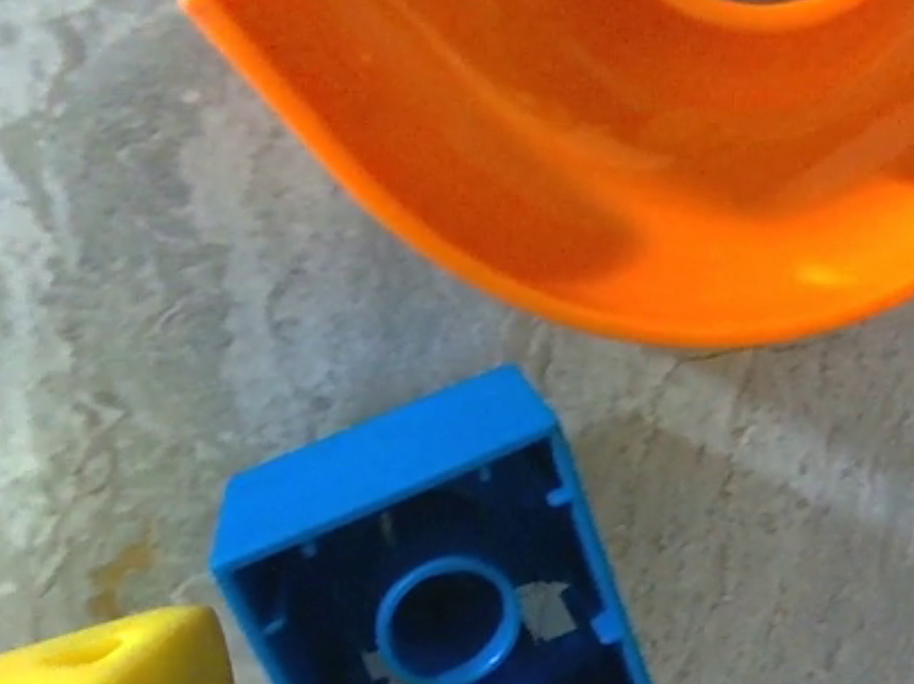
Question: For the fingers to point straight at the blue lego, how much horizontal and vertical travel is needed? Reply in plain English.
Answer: 1.8 centimeters to the left and 1.5 centimeters up.

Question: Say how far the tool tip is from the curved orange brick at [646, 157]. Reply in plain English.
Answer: Around 5.1 centimeters to the curved orange brick at [646, 157].

